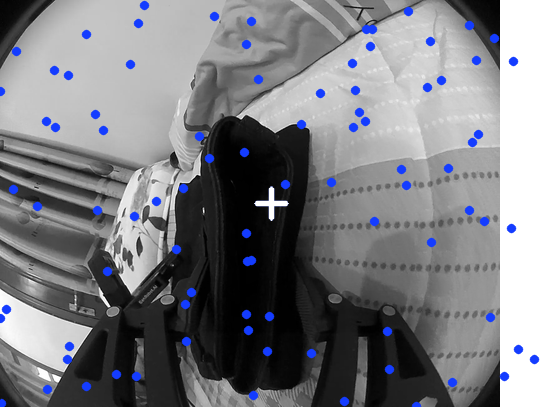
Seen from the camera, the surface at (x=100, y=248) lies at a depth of 31 inches.
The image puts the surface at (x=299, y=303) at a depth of 3 inches.
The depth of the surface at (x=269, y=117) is 8 inches.
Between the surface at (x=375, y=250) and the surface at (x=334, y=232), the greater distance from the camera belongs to the surface at (x=334, y=232).
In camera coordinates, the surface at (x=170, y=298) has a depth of 3 inches.
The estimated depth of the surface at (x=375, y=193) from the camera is 3 inches.
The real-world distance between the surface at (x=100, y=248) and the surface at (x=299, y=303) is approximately 43 inches.
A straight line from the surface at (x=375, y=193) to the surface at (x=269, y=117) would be 6 inches long.
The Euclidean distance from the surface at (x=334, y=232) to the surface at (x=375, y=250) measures 1 inch.
